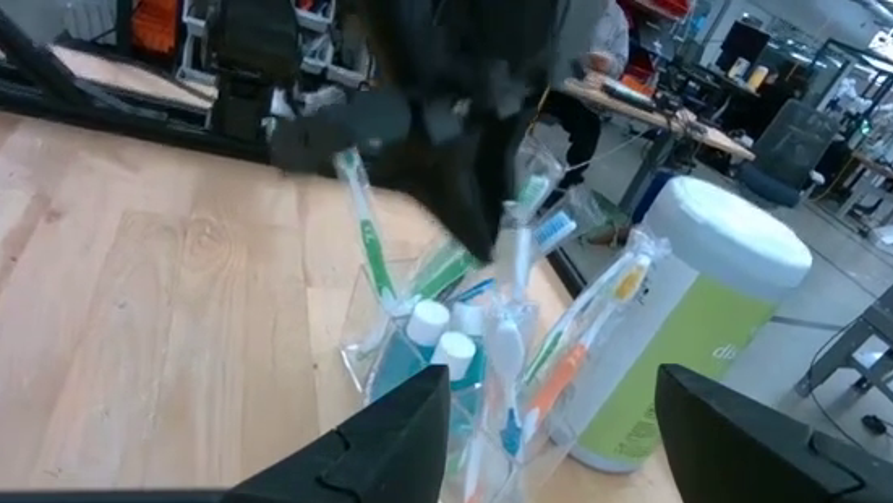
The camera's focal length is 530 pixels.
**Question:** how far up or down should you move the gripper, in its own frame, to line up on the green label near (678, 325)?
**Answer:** 80 millimeters down

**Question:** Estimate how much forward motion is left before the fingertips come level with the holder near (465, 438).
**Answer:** 179 millimeters

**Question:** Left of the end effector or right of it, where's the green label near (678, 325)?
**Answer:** Right

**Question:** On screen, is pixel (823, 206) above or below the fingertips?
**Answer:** Above

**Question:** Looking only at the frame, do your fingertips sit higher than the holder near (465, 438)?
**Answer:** Yes

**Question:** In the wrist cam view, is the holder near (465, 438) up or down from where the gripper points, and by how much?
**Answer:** 142 millimeters down

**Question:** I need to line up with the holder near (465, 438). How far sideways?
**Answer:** 34 millimeters left

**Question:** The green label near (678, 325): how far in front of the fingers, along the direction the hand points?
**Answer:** 212 millimeters

